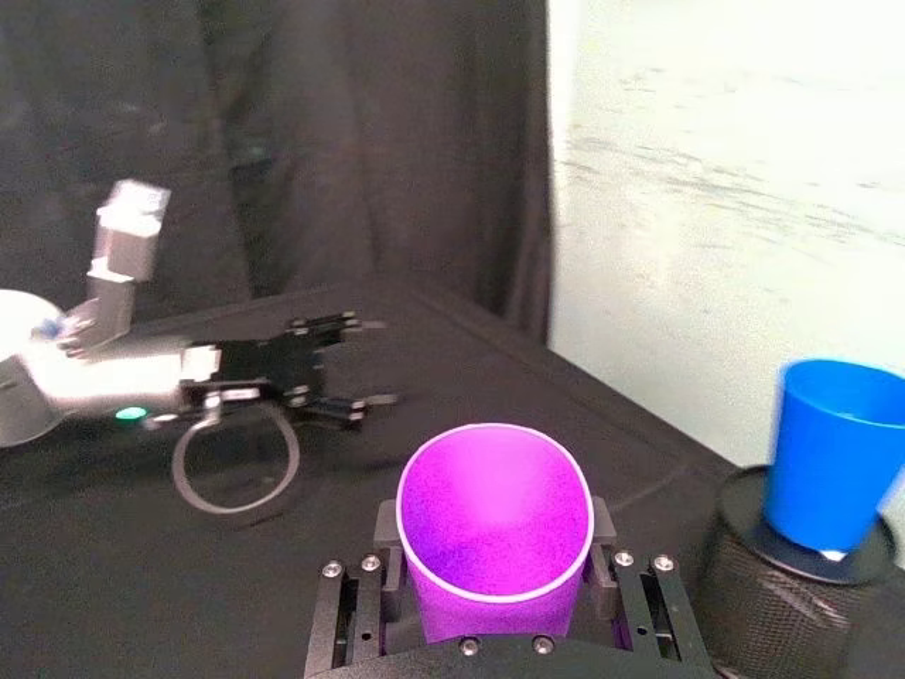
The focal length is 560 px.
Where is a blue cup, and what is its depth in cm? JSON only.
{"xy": [840, 434], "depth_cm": 24.1}
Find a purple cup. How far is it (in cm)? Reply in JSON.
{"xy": [495, 509], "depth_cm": 17.1}
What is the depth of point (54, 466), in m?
0.489
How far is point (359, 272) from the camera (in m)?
0.897
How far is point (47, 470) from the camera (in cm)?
48.3
